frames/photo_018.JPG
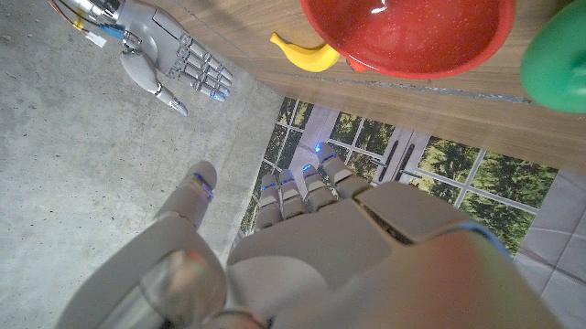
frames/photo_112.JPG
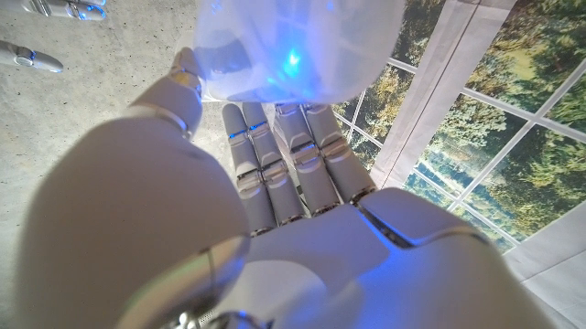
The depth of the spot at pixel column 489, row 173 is 16 inches.
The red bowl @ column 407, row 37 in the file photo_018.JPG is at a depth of 8 inches.
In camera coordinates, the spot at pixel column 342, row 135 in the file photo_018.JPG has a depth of 30 inches.
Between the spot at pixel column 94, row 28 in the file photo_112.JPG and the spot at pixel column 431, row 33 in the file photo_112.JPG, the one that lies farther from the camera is the spot at pixel column 94, row 28 in the file photo_112.JPG.
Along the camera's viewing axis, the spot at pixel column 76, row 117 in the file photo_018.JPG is 25 inches out.
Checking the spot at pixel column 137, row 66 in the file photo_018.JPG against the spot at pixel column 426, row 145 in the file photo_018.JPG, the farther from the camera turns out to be the spot at pixel column 426, row 145 in the file photo_018.JPG.
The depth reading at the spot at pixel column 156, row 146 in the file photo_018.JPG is 31 inches.
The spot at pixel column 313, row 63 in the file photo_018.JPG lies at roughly 15 inches from the camera.
